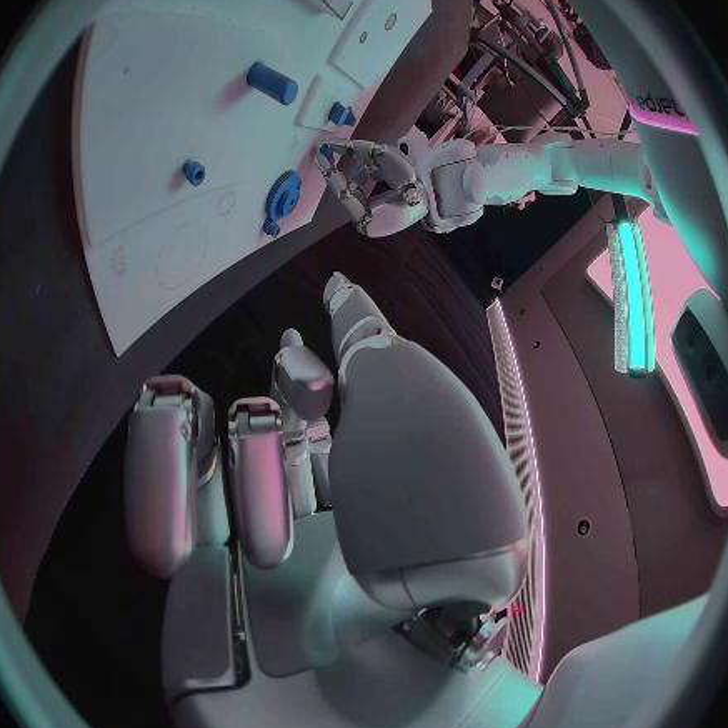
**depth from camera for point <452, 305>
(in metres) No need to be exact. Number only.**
2.14

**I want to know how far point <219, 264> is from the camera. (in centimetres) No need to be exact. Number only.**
23

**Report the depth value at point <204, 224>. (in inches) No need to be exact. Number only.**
7

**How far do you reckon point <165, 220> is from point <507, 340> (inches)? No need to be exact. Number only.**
128

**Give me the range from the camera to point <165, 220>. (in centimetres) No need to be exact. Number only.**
12

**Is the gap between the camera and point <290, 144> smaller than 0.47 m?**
yes

